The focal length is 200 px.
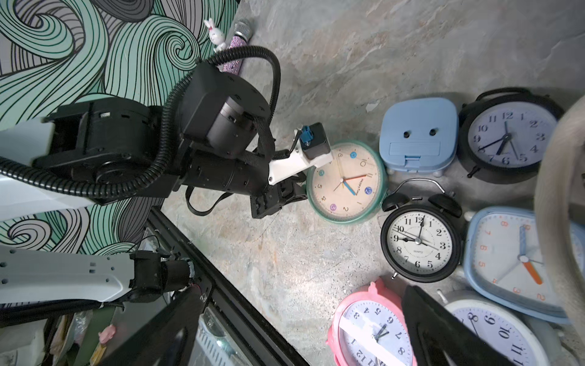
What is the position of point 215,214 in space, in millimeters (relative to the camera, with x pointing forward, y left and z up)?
(502, 202, -76)

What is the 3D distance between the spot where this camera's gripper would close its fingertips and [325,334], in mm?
271

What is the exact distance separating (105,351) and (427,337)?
3.089 feet

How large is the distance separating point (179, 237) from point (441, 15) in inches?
28.24

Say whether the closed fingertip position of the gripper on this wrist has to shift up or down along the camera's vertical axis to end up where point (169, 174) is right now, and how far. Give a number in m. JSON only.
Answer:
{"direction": "up", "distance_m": 0.056}

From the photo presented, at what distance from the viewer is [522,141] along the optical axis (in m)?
0.219

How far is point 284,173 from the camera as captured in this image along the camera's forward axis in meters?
0.275

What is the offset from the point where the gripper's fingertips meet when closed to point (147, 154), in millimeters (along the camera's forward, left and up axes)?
(82, 131, 72)

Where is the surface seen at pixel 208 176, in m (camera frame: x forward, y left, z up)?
(0.231, 0.101, 0.005)

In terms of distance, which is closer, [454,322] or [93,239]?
[454,322]

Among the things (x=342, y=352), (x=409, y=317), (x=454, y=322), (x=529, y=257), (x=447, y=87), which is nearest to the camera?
(x=454, y=322)

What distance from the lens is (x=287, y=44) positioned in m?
0.504

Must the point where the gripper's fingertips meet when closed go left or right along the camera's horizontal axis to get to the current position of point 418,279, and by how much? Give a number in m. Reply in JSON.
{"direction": "right", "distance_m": 0.137}

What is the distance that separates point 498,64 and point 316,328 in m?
0.432

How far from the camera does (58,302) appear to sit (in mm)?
305

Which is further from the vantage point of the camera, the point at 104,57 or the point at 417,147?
the point at 104,57

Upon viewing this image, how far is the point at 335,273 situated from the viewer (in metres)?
0.320

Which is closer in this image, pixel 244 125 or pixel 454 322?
pixel 454 322

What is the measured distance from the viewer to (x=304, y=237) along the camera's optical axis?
0.359 m

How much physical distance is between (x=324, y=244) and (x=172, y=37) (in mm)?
696

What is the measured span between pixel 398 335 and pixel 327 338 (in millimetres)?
113

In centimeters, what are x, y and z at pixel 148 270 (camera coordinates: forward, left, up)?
(40.3, 29.4, -16.5)

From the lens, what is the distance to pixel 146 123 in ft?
0.605

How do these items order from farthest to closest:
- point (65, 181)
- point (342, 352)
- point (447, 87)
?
1. point (447, 87)
2. point (342, 352)
3. point (65, 181)

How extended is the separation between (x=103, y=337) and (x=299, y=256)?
0.721 metres

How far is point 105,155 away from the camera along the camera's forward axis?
0.160 meters

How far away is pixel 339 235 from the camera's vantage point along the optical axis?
32.9cm
